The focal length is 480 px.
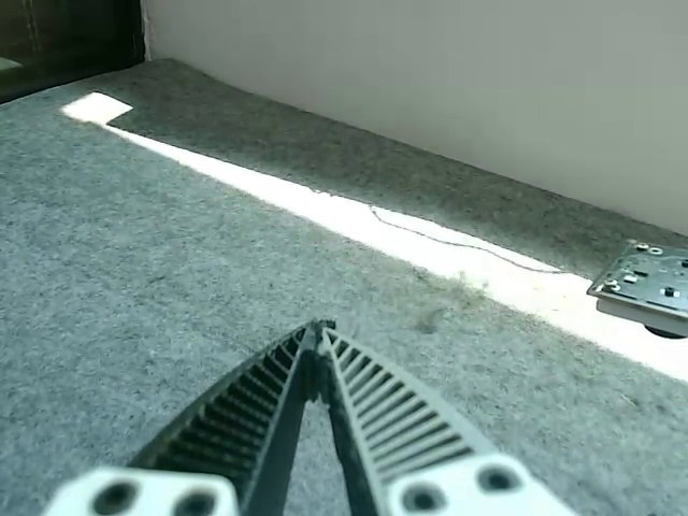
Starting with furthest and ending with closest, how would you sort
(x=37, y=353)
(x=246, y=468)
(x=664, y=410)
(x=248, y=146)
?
(x=248, y=146) > (x=664, y=410) > (x=37, y=353) > (x=246, y=468)

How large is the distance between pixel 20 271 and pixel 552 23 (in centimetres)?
41.5

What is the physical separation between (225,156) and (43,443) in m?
0.270

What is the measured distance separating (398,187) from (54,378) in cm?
28.6

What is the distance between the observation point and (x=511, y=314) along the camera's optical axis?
1.021ft

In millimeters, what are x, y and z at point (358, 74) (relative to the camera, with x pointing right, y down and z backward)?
(14, -179, -476)

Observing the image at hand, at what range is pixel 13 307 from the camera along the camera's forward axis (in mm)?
265

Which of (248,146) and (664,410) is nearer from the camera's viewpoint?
(664,410)

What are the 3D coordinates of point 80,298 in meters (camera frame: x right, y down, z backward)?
(-0.150, 0.023, -0.276)

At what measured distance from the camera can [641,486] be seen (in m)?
0.230

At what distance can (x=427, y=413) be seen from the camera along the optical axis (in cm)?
9.4

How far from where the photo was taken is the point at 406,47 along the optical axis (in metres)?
0.444

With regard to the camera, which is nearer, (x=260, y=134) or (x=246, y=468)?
(x=246, y=468)

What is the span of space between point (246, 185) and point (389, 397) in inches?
12.35

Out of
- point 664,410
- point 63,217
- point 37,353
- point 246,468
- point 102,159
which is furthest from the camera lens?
point 102,159

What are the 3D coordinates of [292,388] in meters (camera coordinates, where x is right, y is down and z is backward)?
(-0.012, 0.029, -0.109)

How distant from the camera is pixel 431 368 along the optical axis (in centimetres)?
26.8

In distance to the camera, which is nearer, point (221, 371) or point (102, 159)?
point (221, 371)

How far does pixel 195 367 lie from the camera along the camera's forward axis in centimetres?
25.0

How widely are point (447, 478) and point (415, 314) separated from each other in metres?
0.227

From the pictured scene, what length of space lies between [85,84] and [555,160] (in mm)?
464

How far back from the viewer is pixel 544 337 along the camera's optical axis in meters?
0.300

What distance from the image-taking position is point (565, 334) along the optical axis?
11.94 inches
